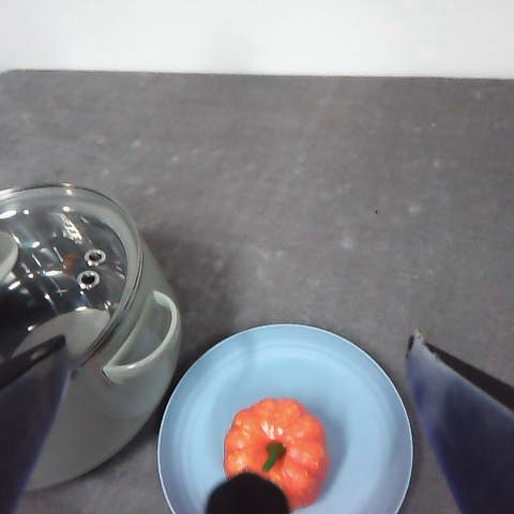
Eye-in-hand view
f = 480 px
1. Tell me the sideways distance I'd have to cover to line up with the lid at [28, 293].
left 21.6 cm
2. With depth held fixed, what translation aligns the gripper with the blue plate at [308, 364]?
right 6.3 cm / down 17.9 cm
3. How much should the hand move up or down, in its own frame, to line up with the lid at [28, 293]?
down 14.4 cm
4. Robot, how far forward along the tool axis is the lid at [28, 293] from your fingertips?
33.4 cm
